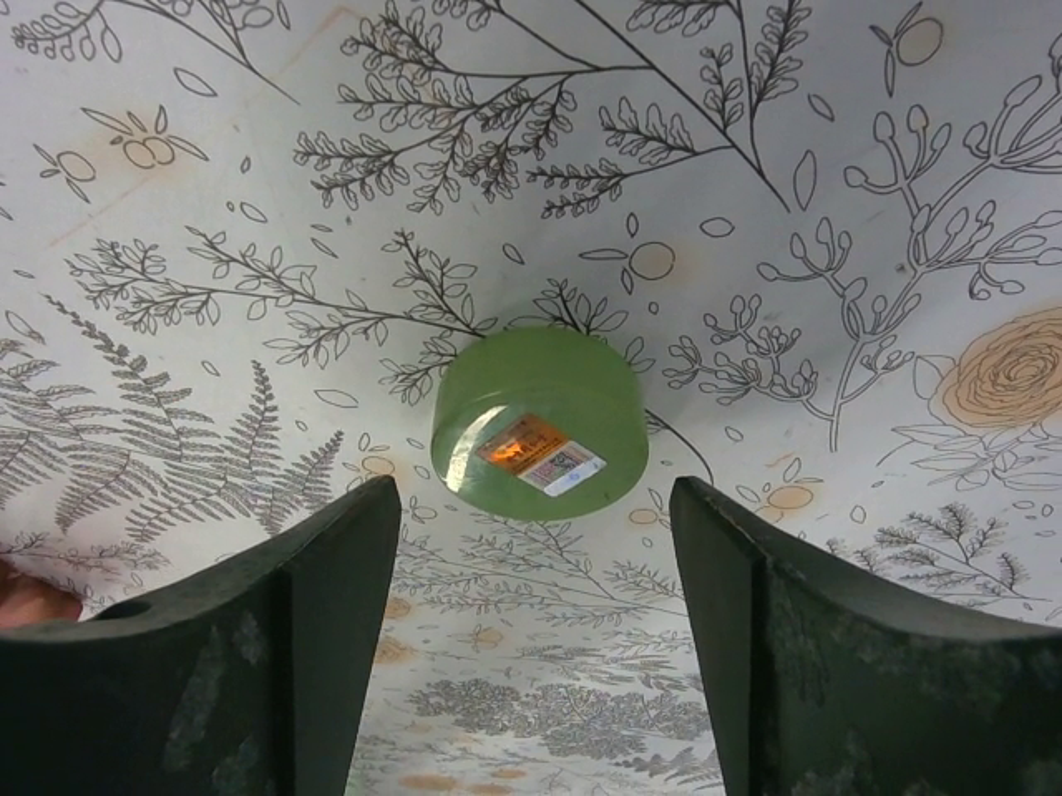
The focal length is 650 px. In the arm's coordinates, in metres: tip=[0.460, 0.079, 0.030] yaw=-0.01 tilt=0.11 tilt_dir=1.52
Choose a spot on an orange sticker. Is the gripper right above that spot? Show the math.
Orange sticker: pixel (528, 440)
Spot straight below the gripper: (529, 478)
Offset right in the picture ≈ 0.000 m
Offset up in the picture ≈ 0.014 m
Picture right, in the arm's axes = (cos(yaw), sin(yaw)) = (cos(-0.01), sin(-0.01)) = (1.000, -0.010)
Picture up, in the arm's axes = (-sin(yaw), cos(yaw)) = (0.010, 1.000)
Move = offset right × picture right + offset up × picture up = 0.000 × (1.000, -0.010) + 0.014 × (0.010, 1.000) = (0.000, 0.014) m
New position = tip + move = (0.460, 0.079) + (0.000, 0.014) = (0.460, 0.093) m
Distance to move = √(0.000² + 0.014²) = 0.014 m
Lined up (within 0.02 m)? 0.014 < 0.02, so yes
